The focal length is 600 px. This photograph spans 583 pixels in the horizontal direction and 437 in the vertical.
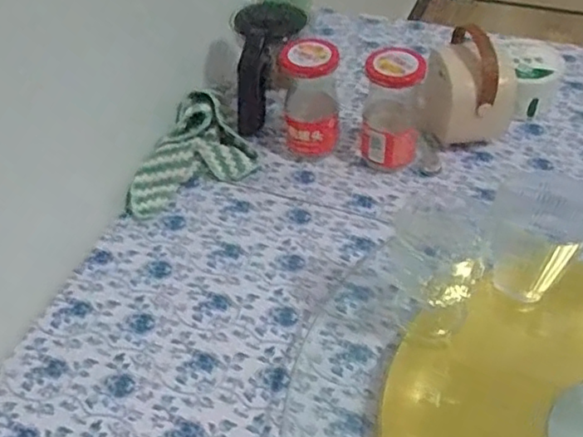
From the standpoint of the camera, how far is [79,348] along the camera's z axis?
1.698 ft

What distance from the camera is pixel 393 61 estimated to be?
1.897 ft

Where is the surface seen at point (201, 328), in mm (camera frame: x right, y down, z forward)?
(-80, 97, 526)

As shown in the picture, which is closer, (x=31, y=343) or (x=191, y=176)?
(x=31, y=343)

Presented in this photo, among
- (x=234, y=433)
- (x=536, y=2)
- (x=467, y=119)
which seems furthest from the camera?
(x=536, y=2)

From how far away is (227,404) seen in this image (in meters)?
0.479

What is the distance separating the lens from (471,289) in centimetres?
42.8

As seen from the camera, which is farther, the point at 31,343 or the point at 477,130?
the point at 477,130

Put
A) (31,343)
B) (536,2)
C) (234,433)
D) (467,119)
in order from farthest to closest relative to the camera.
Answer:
(536,2)
(467,119)
(31,343)
(234,433)

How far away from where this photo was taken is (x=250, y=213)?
62.2 centimetres

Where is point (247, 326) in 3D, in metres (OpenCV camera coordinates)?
(-0.039, 0.096, 0.526)

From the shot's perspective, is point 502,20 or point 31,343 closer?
point 31,343

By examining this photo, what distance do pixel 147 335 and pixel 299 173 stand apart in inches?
9.66

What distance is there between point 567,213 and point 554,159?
0.136m

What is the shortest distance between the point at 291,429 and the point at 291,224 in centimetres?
21.7

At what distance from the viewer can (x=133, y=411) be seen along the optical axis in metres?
0.477

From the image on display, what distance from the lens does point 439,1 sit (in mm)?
2007

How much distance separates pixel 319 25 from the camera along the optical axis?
0.861 m

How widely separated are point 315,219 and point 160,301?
0.582 ft

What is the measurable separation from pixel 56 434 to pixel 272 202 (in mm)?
299

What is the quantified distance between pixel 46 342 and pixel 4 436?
84 mm

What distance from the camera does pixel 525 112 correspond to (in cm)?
69.6

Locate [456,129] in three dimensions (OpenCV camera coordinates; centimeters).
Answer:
(17.6, -9.5, 63.6)
